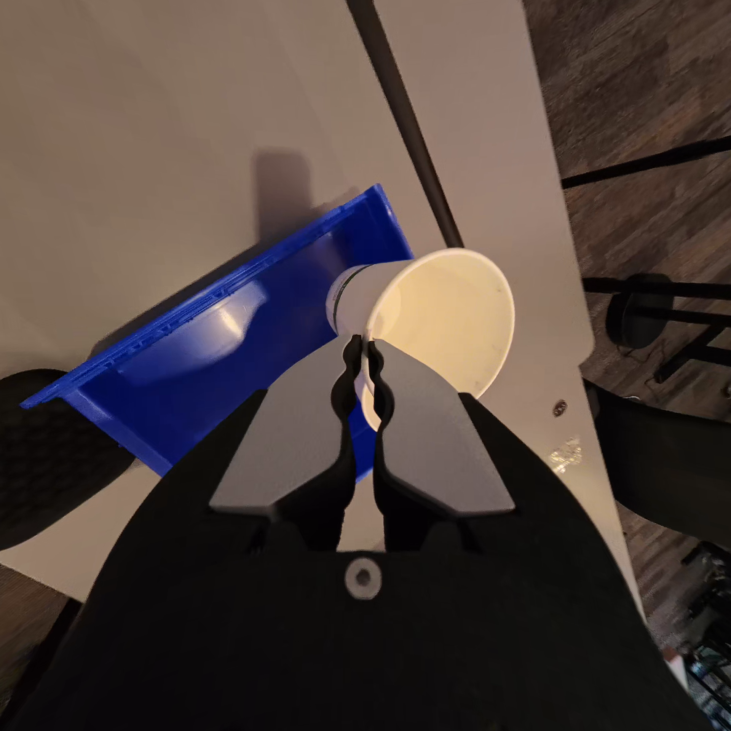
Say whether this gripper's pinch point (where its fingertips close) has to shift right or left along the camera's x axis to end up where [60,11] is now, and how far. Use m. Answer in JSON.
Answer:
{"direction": "left", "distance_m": 0.213}

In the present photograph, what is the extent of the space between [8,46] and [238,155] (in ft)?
0.496

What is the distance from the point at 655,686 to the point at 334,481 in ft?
0.186

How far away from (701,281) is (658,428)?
166.1 centimetres

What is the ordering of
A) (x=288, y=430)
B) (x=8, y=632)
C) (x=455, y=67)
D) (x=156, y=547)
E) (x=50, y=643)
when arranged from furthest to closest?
1. (x=8, y=632)
2. (x=50, y=643)
3. (x=455, y=67)
4. (x=288, y=430)
5. (x=156, y=547)

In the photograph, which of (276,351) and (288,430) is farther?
(276,351)

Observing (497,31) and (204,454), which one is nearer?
(204,454)

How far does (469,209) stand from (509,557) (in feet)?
1.278

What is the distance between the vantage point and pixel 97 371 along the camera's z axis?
8.99 inches

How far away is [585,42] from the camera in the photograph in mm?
1084

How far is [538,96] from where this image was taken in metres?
0.350

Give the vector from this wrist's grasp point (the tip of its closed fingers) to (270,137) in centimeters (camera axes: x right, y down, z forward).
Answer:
(-8.6, -19.6, 13.4)

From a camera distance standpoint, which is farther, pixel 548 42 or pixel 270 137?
pixel 548 42

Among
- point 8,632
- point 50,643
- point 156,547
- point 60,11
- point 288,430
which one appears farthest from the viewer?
point 8,632

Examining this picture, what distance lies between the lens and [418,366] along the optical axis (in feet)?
0.350

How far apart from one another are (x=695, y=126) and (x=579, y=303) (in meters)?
1.752

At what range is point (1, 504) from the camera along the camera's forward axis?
27.6cm

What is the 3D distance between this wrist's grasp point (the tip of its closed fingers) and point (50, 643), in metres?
0.854

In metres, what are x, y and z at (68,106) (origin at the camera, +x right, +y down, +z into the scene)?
(-0.222, -0.194, 0.230)

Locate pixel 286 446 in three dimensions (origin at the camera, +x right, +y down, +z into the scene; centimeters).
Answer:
(-2.0, 2.0, 7.6)

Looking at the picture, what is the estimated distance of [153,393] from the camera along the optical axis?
0.305 m

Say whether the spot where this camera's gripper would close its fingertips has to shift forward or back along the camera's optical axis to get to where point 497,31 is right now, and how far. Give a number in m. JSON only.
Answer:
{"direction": "forward", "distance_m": 0.172}

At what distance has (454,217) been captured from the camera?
359 millimetres

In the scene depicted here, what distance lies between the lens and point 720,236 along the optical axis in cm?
164.9

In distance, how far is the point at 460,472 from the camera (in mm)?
70

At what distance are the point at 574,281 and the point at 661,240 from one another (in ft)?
5.349

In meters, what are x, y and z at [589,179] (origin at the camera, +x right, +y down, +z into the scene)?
(0.602, -0.500, 0.825)
